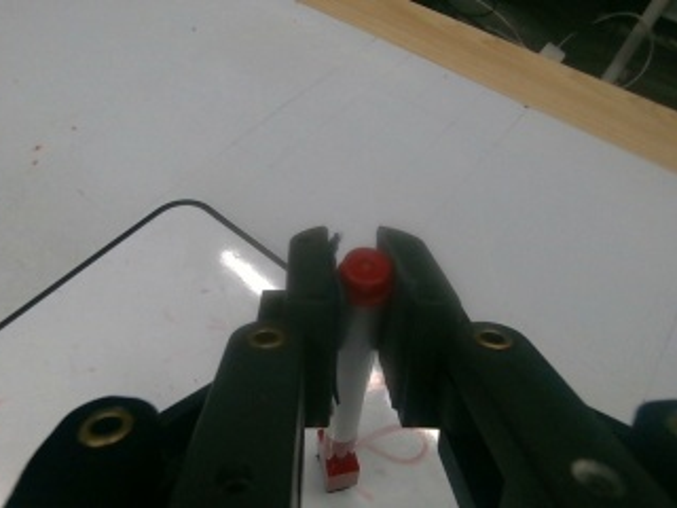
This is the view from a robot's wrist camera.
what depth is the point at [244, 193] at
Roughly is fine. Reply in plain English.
The distance between the lens and the point at [244, 193] is 25 cm.
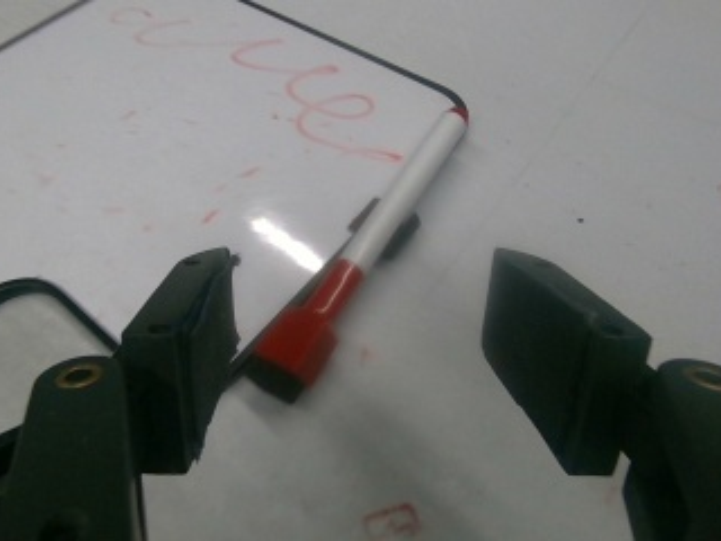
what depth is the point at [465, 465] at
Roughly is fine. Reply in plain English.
The distance between the lens and the point at [465, 465] is 13 cm.
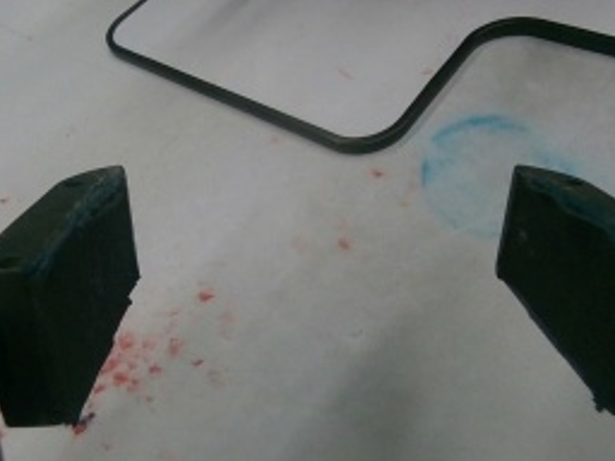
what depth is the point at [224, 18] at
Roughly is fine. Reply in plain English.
The distance between the lens and the point at [224, 18] is 23 cm.
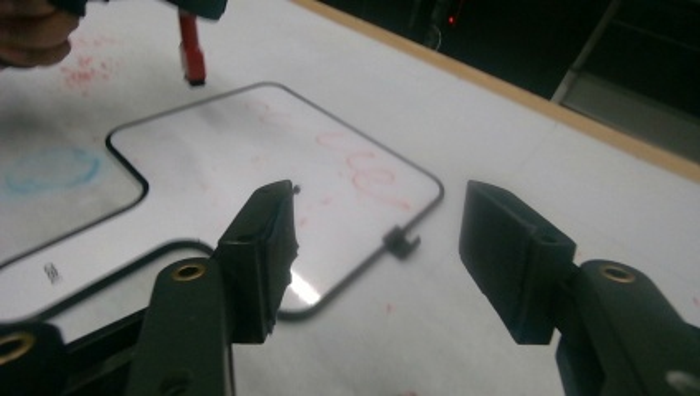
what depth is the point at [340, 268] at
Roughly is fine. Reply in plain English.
The distance between the lens and the point at [340, 268] is 20 cm.
